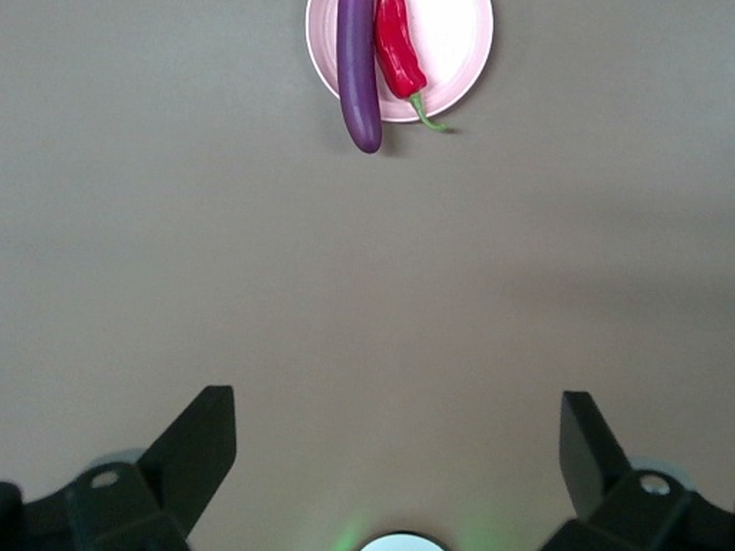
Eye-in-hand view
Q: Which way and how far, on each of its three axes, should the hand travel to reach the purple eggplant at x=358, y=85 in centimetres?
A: 6.6 centimetres left / 15.6 centimetres up / 40.8 centimetres forward
